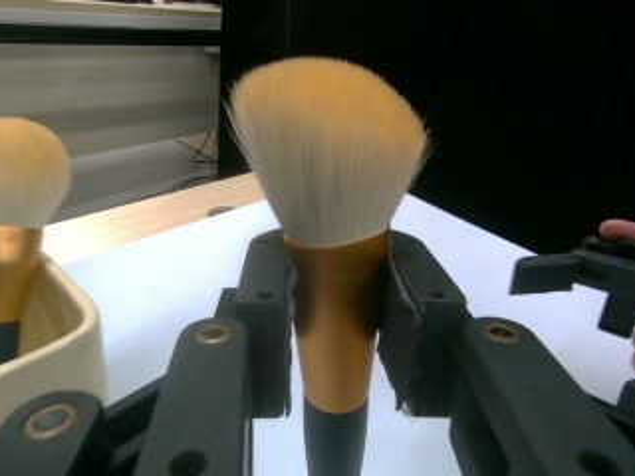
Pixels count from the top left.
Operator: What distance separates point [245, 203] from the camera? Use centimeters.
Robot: About 56.8 centimeters from the camera.
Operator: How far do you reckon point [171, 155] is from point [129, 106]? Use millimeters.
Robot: Close to 456 millimeters.
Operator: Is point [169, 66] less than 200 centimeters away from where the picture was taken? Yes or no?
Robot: yes
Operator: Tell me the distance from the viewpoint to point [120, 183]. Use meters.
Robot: Around 1.801 meters.
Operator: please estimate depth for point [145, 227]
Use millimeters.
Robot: Depth: 474 millimeters.
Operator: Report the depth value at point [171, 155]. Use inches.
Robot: It's roughly 78.1 inches from the lens.
